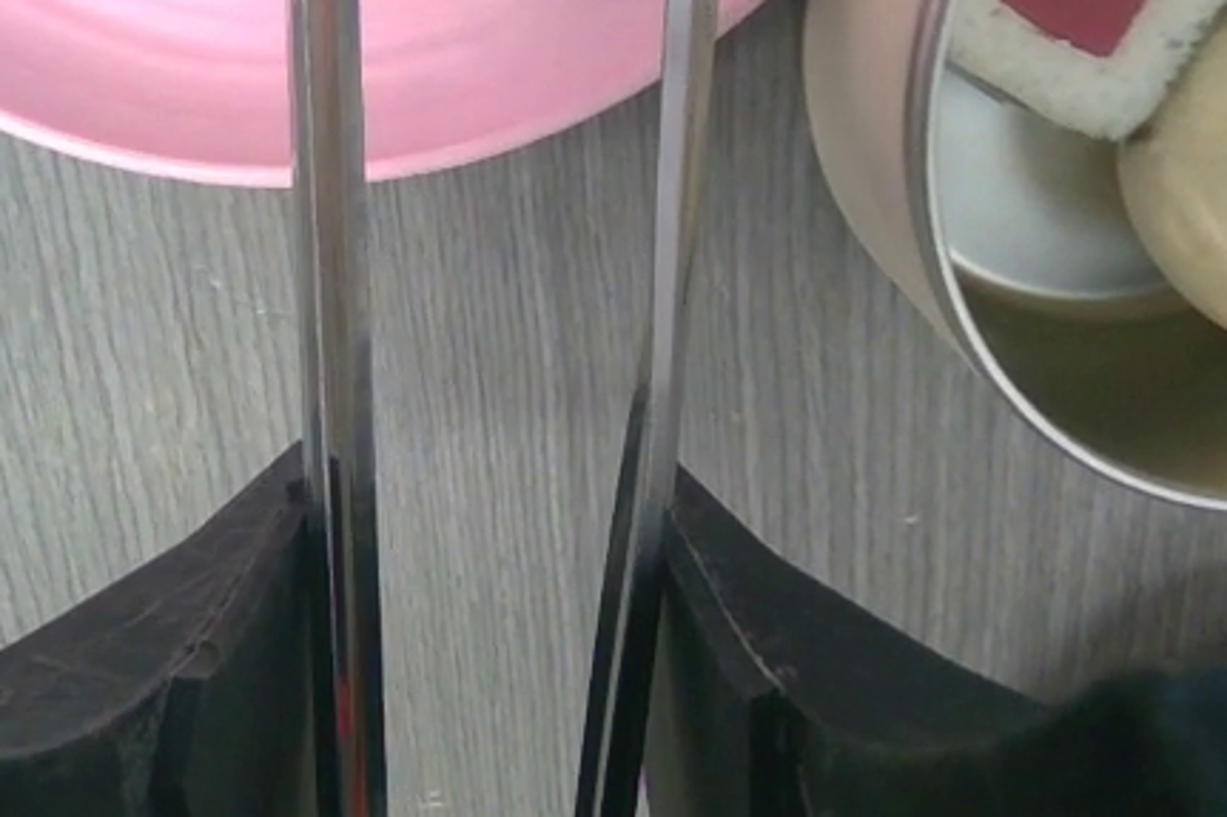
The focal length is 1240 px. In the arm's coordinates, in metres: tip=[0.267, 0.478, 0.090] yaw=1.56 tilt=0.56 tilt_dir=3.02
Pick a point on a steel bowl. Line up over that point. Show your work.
Steel bowl: at (1023, 402)
Spot straight below the gripper: (458, 303)
Gap right in the picture ≈ 0.068 m
Gap up in the picture ≈ 0.007 m (measured in the arm's xy plane; from this camera angle, the point appears below the landing spot)
Picture right, in the arm's axes = (cos(yaw), sin(yaw)) = (cos(1.56), sin(1.56)) = (0.011, 1.000)
Picture up, in the arm's axes = (-sin(yaw), cos(yaw)) = (-1.000, 0.011)
Move = gap right × picture right + gap up × picture up = 0.068 × (0.011, 1.000) + 0.007 × (-1.000, 0.011) = (-0.006, 0.068) m
Goal = tip + move = (0.267, 0.478) + (-0.006, 0.068) = (0.261, 0.546) m
Distance to move = √((-0.006)² + 0.068²) = 0.068 m
Lined up to begin with (within 0.02 m)? 0.068 ≥ 0.02, so no
